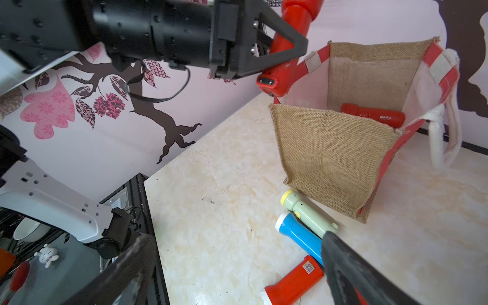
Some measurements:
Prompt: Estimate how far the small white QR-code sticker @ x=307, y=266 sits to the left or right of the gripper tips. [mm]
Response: 128 millimeters to the right

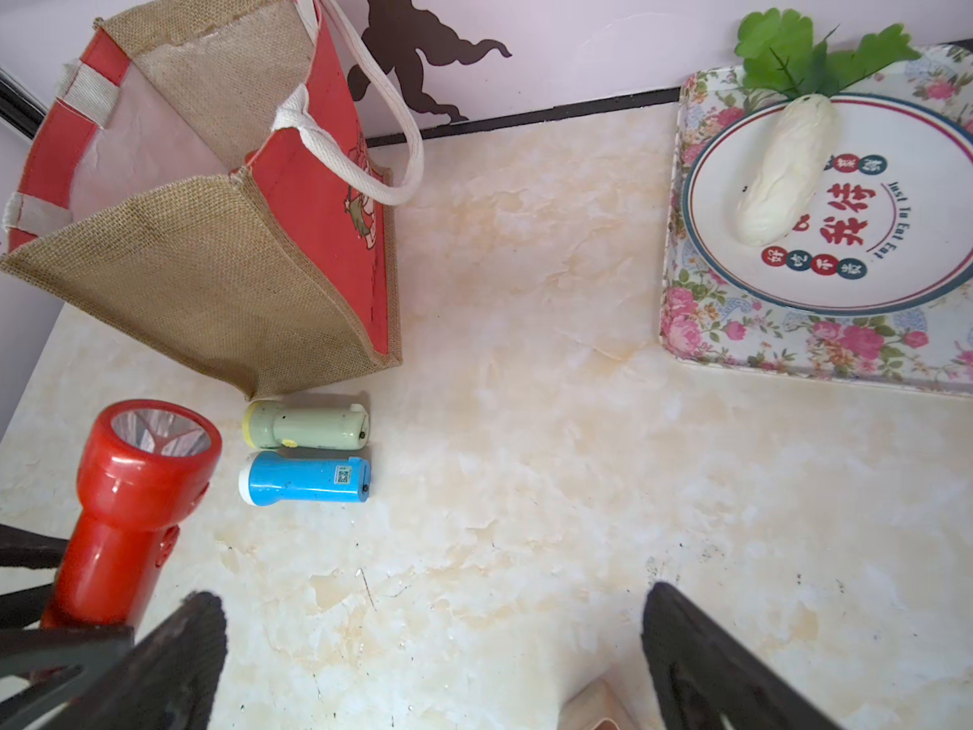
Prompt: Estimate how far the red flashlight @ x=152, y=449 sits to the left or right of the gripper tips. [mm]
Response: 108 millimeters to the left

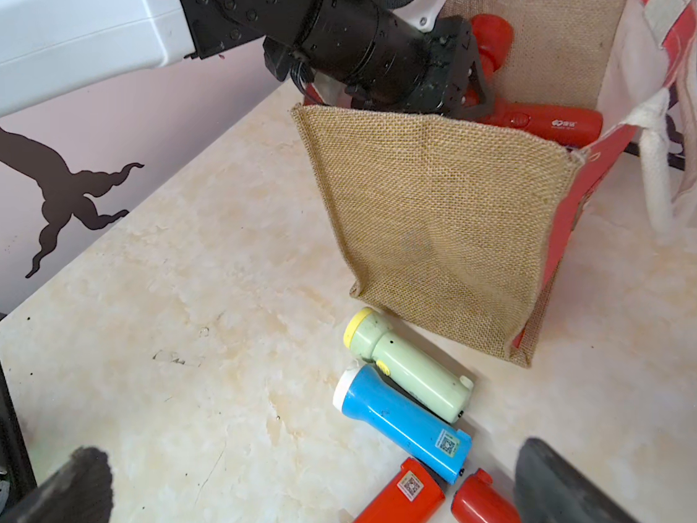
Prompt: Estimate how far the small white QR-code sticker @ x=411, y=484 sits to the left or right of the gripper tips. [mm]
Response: 77 millimeters to the right

